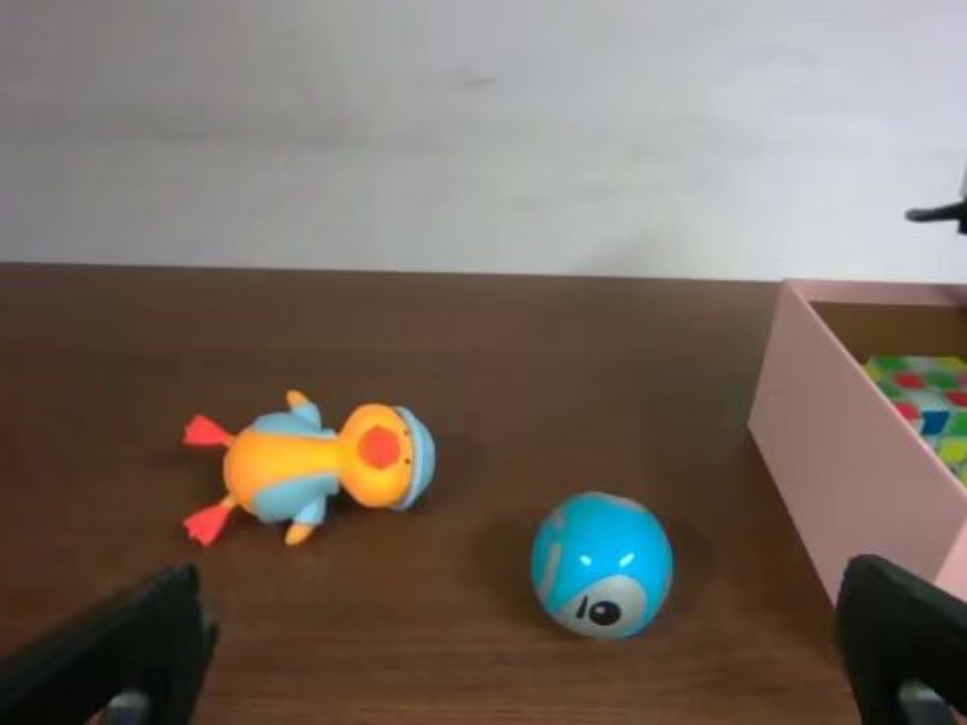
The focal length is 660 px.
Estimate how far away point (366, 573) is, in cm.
31.1
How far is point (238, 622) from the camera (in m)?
0.29
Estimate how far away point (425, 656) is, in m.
0.27
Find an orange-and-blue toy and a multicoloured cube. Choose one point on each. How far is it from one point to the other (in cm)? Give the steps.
Orange-and-blue toy: at (291, 459), depth ~ 31.2 cm
Multicoloured cube: at (963, 417), depth ~ 34.1 cm
Offset across the image ~ 33.9 cm
Depth offset = 34.1 - 31.2 = 2.9 cm
Distance = sqrt(offset across the image**2 + depth offset**2) = sqrt(33.9**2 + 2.9**2) = 34.0 cm
